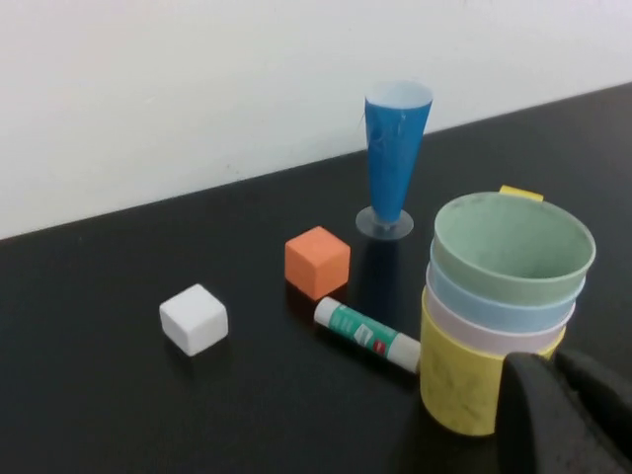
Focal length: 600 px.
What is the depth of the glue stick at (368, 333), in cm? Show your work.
Actual size ≈ 2.0 cm
Edges: (362, 346), (375, 320)
Apparent size = √((375 - 362)² + (346 - 320)²) = 29 px
Depth = focal length · actual size / apparent size = 600 · 2.0 / 29 = 41.4 cm
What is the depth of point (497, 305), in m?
0.296
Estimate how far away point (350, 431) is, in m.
0.370
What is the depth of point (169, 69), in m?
0.531
